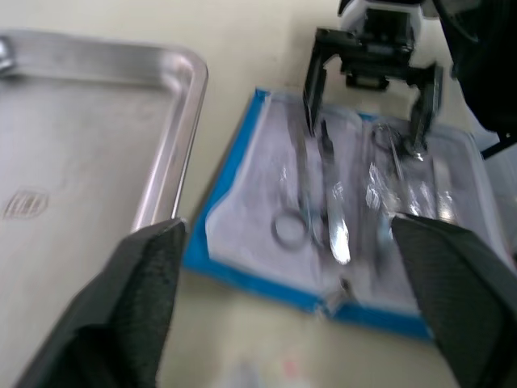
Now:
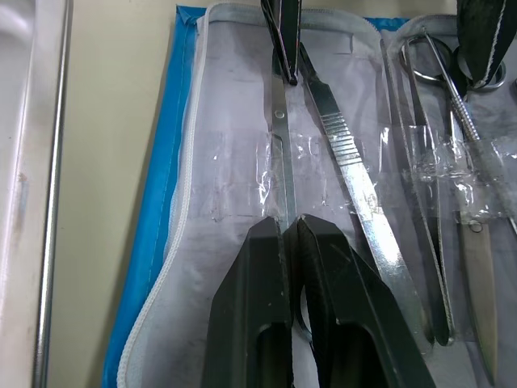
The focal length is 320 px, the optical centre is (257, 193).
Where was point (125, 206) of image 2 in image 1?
[208, 176]
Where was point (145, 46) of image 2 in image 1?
[232, 104]
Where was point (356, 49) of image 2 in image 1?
[348, 127]
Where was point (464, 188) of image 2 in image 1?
[387, 200]
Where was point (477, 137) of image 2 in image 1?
[400, 179]
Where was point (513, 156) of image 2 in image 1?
[417, 191]
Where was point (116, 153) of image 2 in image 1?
[208, 152]
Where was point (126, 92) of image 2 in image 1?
[218, 124]
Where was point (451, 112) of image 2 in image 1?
[391, 166]
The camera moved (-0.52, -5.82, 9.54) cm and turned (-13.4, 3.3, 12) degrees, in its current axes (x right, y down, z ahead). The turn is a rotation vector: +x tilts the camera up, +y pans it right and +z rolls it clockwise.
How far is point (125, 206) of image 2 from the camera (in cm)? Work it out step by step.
Same point in image 1: (208, 176)
Lens distortion: small
With the camera's turn undone = (208, 176) rotated by (13.4, -3.3, -12) degrees = (176, 112)
Parallax in y = 112 - 206 = -94 px
Pixels from centre = 112 - 193 = -81 px
Depth = (focal length * move down - pixels from centre * move ahead) / parallax = (320 * (-5.82) - (-81) * 9.54) / (-94) = (-1862.4 - (-772.74)) / (-94) = -1089.66 / (-94) = 11.6 cm
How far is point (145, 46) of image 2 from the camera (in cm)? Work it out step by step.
Same point in image 1: (232, 104)
Lens distortion: small
With the camera's turn undone = (232, 104) rotated by (13.4, -3.3, -12) degrees = (182, 26)
Parallax in x = 182 - 145 = 37 px
Pixels from centre = 182 - 257 = -75 px
Depth = (focal length * move right - pixels from centre * move ahead) / parallax = (320 * (-0.52) - (-75) * 9.54) / 37 = (-166.4 - (-715.5)) / 37 = 549.1 / 37 = 14.8 cm
